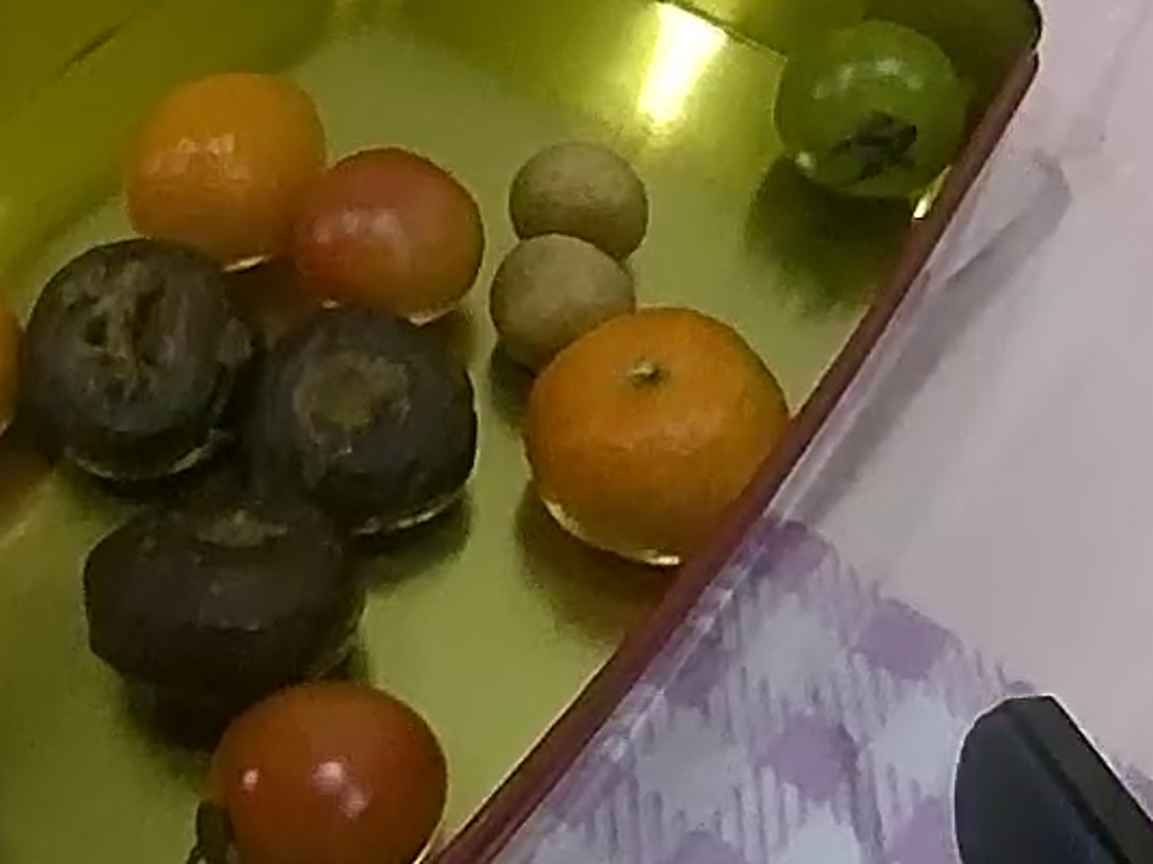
[request] If the orange at (656, 416) tows the tomato at (320, 806) behind it, which way is the pair heading in the image, right or left?
[reply] Right.
[request] If this photo were rotated 90 degrees clockwise, would the tomato at (320, 806) be below or above the orange at (656, 416)?
[reply] Above.
